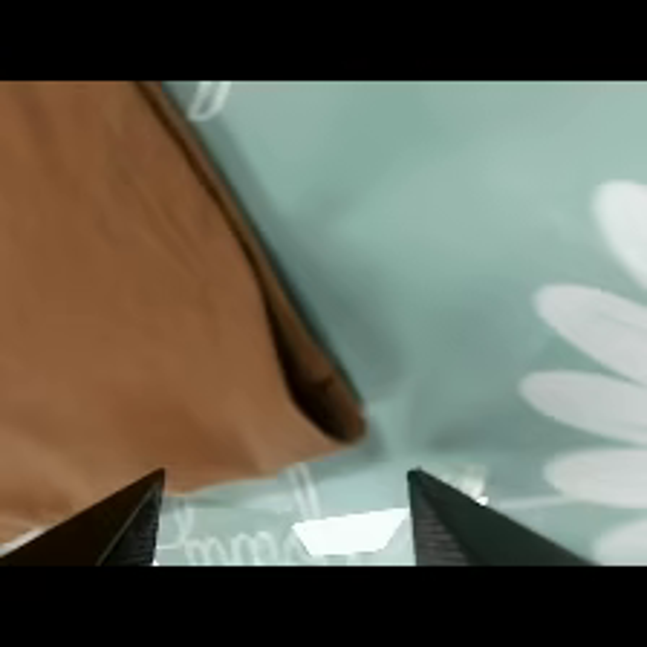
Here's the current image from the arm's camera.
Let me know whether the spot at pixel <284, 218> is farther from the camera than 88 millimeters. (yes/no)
yes

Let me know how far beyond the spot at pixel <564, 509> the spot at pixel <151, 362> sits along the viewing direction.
60 millimeters

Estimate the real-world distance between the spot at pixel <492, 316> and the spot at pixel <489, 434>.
33 millimeters

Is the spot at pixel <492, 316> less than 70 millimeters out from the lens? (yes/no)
no

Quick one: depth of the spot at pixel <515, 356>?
149 millimeters

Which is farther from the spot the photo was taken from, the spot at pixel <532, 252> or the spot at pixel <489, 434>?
the spot at pixel <489, 434>

